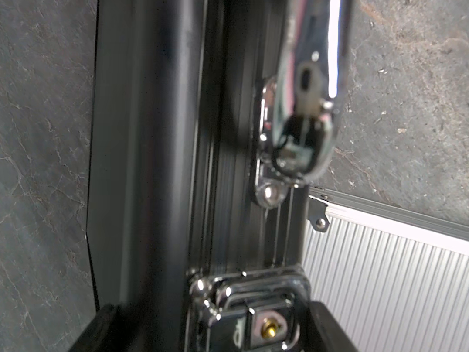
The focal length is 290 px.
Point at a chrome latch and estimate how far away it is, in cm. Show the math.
Position in the image: (247, 310)
Edges: (186, 329), (303, 316)
Apparent size = √((303 - 186)² + (329 - 316)²) = 118 px
Actual size ≈ 3.3 cm
Depth = focal length × actual size / apparent size = 290 × 3.3 / 118 = 8.1 cm
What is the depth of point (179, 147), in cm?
6.8
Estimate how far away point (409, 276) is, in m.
0.186
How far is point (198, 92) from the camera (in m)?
0.068
